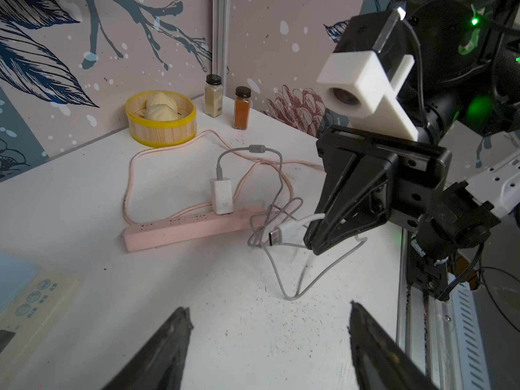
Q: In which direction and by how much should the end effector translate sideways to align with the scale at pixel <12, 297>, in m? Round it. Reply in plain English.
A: From here, 0.30 metres to the left.
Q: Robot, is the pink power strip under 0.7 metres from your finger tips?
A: yes
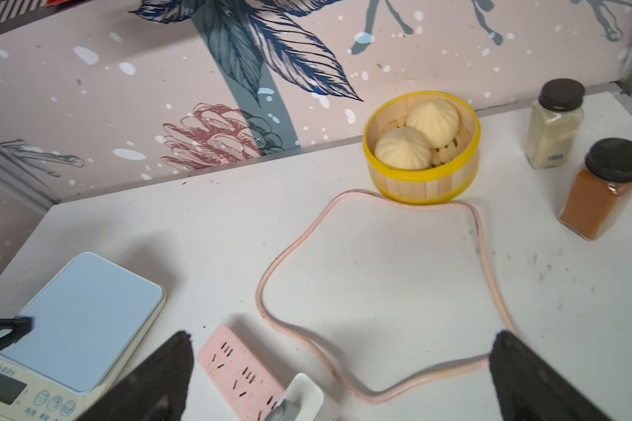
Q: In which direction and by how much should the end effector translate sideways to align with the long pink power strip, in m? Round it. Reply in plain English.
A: From here, 0.09 metres to the left.
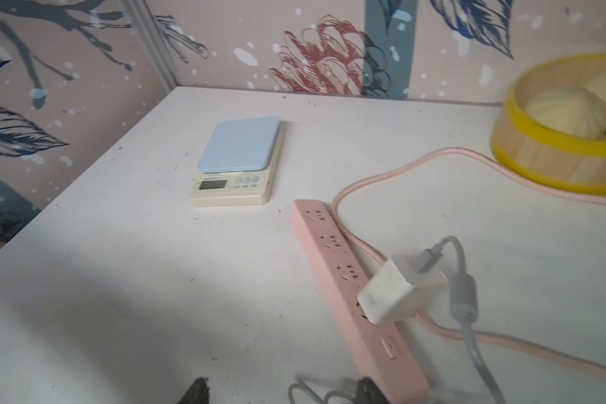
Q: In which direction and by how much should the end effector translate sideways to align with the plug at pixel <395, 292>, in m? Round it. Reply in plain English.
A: From here, 0.09 metres to the right.
